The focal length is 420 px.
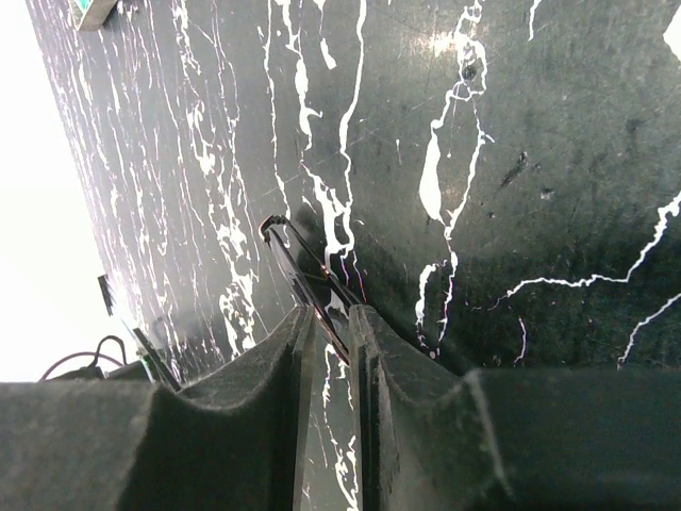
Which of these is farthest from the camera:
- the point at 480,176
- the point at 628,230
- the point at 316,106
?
the point at 316,106

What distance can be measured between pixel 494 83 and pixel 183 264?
0.32 metres

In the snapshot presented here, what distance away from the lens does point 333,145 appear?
0.547 feet

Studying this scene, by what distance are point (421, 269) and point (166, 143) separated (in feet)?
0.82

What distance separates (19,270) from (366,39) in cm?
84.4

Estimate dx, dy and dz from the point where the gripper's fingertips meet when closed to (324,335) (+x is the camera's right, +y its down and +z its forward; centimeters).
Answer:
(0.0, 2.1, 5.6)

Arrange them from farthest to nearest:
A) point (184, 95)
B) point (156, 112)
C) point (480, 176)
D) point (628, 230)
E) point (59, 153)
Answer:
point (59, 153), point (156, 112), point (184, 95), point (480, 176), point (628, 230)

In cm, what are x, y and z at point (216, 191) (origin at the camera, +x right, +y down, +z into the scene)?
(-8.0, -4.4, 26.9)

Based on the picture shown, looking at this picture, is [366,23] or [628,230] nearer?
[628,230]

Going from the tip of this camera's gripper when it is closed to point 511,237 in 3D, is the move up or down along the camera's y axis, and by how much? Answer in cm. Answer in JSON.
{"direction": "up", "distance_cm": 2.3}

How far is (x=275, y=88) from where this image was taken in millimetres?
186

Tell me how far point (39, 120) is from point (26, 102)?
0.03 m

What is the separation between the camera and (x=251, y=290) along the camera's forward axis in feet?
0.89

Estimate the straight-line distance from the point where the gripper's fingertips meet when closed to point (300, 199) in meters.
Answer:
0.07

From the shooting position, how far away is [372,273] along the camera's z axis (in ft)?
0.56

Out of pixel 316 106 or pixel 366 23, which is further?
pixel 316 106

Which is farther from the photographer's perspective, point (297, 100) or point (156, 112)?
point (156, 112)

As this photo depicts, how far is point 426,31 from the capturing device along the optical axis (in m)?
0.12

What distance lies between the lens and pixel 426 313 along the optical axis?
154 millimetres

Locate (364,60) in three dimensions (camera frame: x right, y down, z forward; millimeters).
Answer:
(8, -68, 142)

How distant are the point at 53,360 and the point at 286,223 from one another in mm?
859

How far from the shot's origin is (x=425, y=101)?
0.418 ft

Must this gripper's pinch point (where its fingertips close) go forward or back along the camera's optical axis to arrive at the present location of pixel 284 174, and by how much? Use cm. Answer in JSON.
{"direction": "forward", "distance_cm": 5.1}

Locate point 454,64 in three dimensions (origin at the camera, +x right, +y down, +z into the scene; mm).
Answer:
(32, -55, 116)

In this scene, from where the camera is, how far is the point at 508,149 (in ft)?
0.37

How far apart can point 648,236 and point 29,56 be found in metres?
0.84

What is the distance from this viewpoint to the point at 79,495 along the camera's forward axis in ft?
0.10
